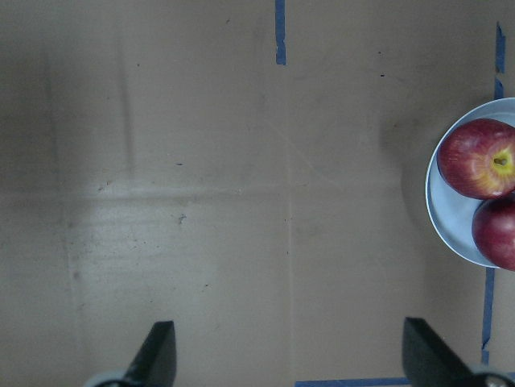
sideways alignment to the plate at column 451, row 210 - 20.0 cm to the right
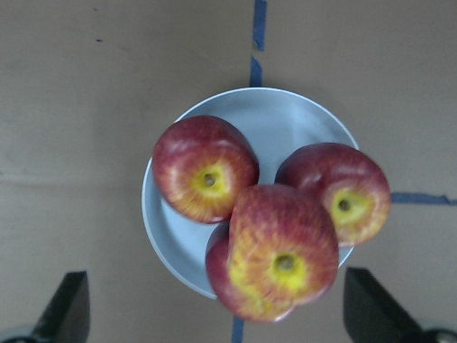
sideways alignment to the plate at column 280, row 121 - 6.6 cm to the right
